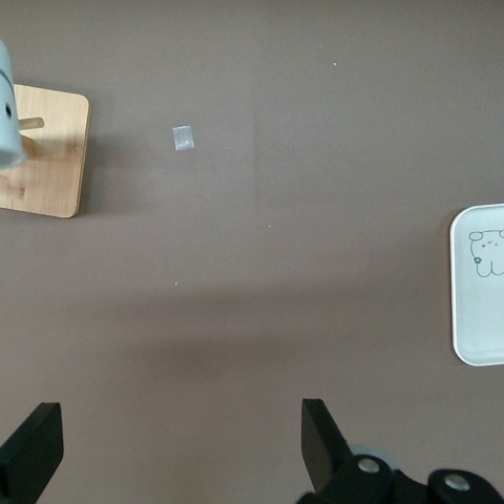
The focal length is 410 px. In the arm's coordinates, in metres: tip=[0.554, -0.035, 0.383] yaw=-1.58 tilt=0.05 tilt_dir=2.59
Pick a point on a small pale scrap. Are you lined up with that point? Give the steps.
Small pale scrap: pixel (182, 131)
Spot straight below the gripper: (209, 265)
Gap right in the image ≈ -0.033 m
Gap up in the image ≈ 0.177 m
Image right, in the arm's axes = (cos(yaw), sin(yaw)) = (cos(-1.58), sin(-1.58)) = (-0.009, -1.000)
Image up, in the arm's axes = (-sin(yaw), cos(yaw)) = (1.000, -0.009)
Move = gap right × image right + gap up × image up = -0.033 × (-0.009, -1.000) + 0.177 × (1.000, -0.009) = (0.177, 0.031) m
Goal = tip + move = (0.554, -0.035) + (0.177, 0.031) = (0.731, -0.004) m
Distance to move = √(0.177² + 0.031²) = 0.180 m
Lined up (within 0.02 m)? 0.180 ≥ 0.02, so no
